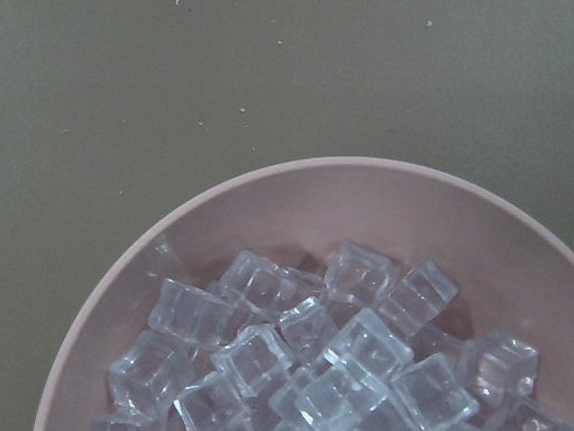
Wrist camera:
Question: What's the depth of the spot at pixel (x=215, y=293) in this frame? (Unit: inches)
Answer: 8.5 in.

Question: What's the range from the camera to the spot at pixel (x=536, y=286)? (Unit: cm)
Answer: 20.0 cm.

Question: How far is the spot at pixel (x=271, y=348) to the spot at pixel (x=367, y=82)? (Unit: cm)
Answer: 17.4 cm.

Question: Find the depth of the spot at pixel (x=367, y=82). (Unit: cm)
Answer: 31.1 cm.

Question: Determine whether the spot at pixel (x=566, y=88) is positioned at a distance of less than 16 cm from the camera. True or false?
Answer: False.

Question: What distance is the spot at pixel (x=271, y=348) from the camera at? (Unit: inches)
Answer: 8.3 in.

